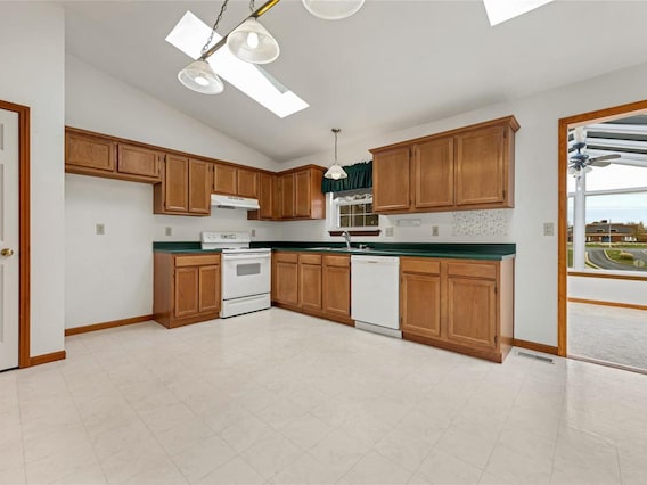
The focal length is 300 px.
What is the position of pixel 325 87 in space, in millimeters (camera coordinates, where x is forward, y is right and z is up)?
(3404, 24, 1746)

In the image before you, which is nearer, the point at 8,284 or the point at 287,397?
the point at 287,397

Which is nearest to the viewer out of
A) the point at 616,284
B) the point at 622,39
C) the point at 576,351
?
the point at 622,39

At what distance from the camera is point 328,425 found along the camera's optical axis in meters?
1.78

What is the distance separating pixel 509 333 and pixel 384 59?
2937 millimetres

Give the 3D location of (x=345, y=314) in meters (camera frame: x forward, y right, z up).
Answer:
(3.79, 0.28, -0.90)

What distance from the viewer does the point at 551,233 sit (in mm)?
2882

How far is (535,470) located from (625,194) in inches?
237

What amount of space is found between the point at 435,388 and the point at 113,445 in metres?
2.02

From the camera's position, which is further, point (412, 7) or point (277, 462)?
point (412, 7)

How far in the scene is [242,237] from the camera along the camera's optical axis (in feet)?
16.3

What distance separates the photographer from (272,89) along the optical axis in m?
4.01

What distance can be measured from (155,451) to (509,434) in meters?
1.90

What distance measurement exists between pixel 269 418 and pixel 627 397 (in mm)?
2445

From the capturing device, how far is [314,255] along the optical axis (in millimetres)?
4179

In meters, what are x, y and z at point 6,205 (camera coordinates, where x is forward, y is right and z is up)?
(2.51, -2.57, 0.30)

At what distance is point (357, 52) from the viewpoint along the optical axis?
112 inches

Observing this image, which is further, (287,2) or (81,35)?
(81,35)

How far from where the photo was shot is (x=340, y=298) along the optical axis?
3.85 m

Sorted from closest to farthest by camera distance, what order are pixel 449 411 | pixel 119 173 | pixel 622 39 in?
pixel 449 411
pixel 622 39
pixel 119 173

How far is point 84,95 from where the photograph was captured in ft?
11.7

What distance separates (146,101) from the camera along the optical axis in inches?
159

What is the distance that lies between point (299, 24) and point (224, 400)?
3.08 m
